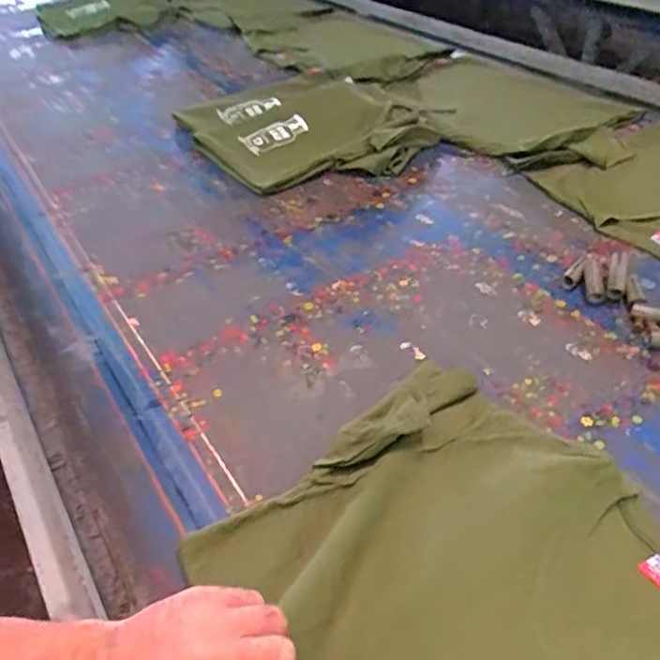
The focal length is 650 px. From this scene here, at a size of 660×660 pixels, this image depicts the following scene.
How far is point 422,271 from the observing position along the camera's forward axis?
34.02 inches

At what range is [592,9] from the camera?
6.033 ft

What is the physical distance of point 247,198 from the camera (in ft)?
3.37

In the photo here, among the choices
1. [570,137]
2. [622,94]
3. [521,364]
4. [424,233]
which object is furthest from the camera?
[622,94]

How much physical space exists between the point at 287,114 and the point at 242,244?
1.251ft

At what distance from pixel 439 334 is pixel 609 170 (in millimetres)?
490

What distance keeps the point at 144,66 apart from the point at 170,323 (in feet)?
3.02

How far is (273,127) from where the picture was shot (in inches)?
46.34

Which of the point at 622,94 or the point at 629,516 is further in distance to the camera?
the point at 622,94

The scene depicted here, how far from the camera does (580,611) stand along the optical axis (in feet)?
1.67

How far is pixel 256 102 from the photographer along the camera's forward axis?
1274 millimetres

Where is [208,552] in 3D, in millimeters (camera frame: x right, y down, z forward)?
(-105, 193, 561)

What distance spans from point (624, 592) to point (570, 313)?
0.36m

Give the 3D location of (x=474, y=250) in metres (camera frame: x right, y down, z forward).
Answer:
(0.201, -0.110, 0.899)

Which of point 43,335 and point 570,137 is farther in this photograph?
point 570,137

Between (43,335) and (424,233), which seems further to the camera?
(424,233)

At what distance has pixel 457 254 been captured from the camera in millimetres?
894

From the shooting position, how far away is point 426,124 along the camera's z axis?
1175 millimetres

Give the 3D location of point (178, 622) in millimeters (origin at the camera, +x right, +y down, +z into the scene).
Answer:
(-97, 187, 414)

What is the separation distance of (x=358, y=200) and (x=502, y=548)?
61.7 cm

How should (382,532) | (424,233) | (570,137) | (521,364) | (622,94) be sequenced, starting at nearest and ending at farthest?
(382,532) < (521,364) < (424,233) < (570,137) < (622,94)

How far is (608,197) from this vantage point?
38.75 inches

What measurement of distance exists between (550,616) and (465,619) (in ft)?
0.22
